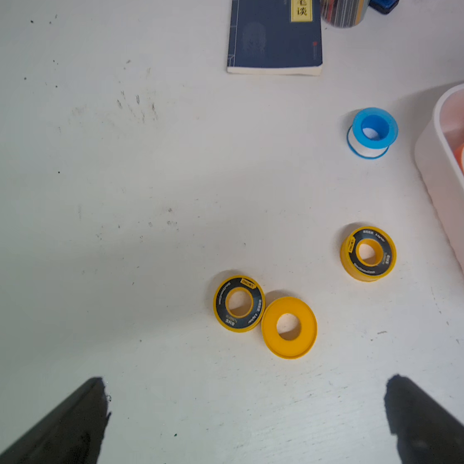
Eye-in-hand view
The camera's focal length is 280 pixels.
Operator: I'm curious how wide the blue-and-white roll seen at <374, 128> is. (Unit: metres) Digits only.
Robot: 0.051
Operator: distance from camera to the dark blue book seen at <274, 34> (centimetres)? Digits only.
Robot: 39.1
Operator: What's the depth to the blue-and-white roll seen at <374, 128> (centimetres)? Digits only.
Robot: 35.5
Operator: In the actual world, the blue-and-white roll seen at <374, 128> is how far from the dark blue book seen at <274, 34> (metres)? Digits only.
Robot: 0.187
